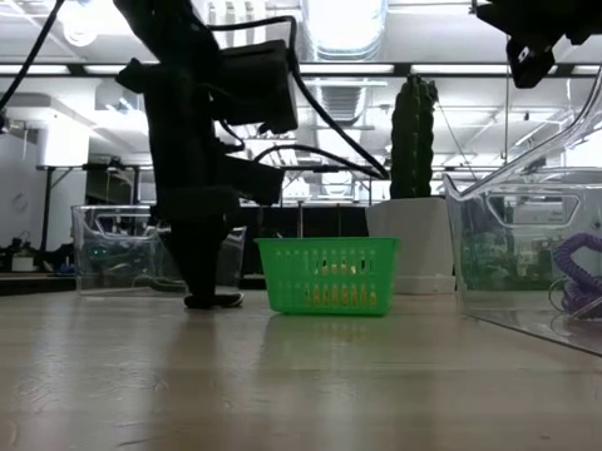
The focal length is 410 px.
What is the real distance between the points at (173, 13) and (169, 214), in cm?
17.9
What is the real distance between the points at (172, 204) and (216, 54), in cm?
14.8
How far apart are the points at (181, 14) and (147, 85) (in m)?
0.064
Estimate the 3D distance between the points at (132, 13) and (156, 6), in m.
0.024
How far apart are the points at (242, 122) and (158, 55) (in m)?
0.102
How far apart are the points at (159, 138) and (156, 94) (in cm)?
3.6
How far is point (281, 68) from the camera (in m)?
0.333
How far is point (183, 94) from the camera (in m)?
0.340
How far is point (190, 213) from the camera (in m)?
0.277
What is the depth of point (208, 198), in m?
0.282
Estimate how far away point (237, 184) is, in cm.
35.7
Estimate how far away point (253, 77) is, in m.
0.334
